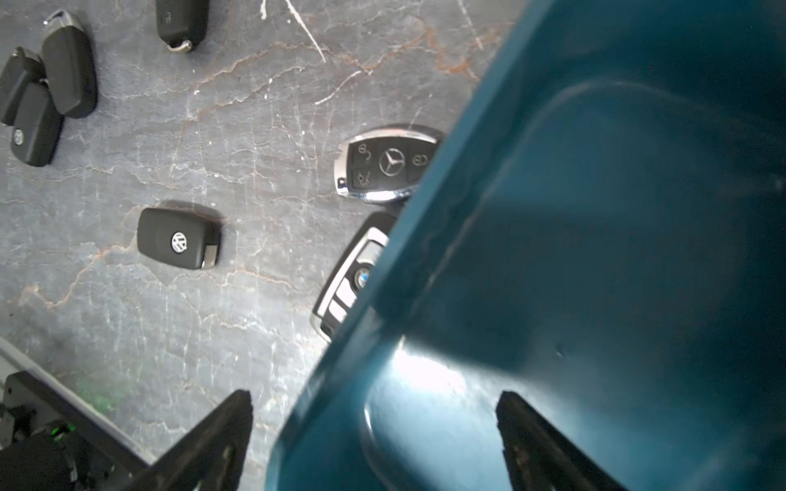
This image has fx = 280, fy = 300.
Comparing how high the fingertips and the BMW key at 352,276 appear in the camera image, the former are lower.
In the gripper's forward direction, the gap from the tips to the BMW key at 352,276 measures 0.06 metres.
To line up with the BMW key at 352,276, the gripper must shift left.
